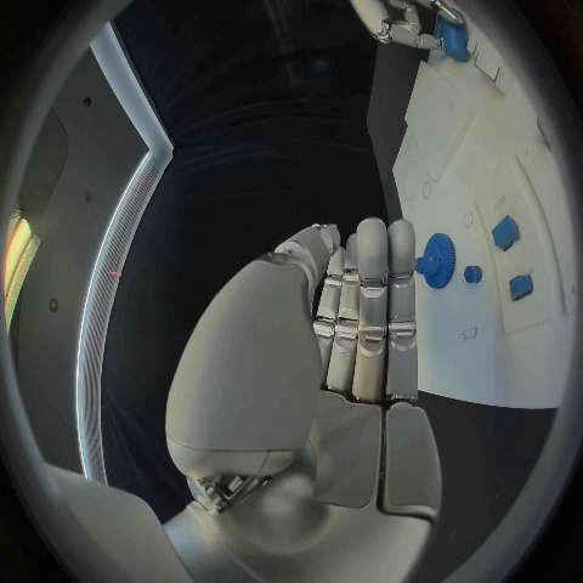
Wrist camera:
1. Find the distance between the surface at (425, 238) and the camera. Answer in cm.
20.1 centimetres from the camera.
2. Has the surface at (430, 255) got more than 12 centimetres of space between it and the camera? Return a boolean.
True
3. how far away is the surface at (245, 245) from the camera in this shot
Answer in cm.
Its depth is about 75.3 centimetres.
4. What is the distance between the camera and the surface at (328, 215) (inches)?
It's 28.9 inches away.
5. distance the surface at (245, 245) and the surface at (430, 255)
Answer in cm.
I get 72.4 centimetres.
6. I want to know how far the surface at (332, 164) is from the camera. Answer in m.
Close to 0.794 metres.
